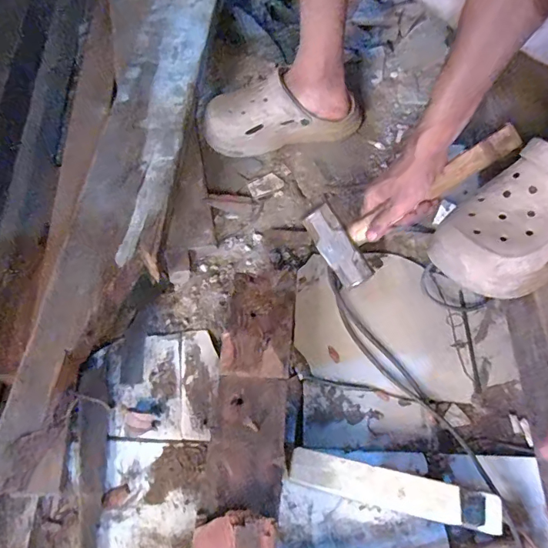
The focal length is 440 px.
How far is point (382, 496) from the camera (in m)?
0.48
